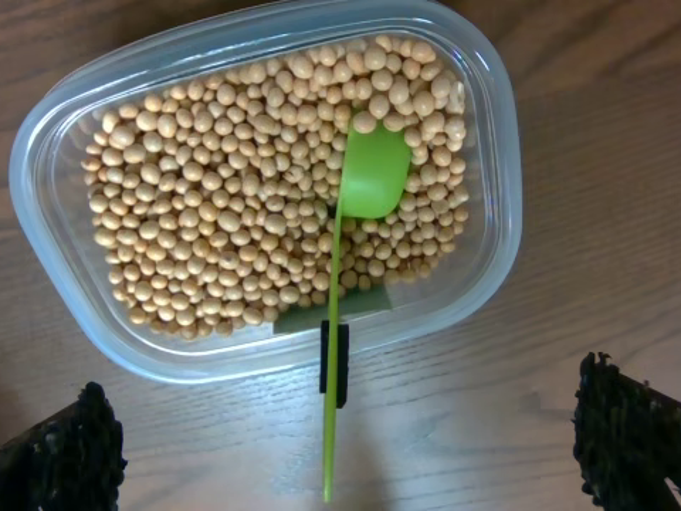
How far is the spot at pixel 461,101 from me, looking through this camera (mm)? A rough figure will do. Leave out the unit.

150

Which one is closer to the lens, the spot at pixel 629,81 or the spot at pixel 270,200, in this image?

spot at pixel 270,200

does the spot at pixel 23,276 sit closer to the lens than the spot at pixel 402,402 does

yes

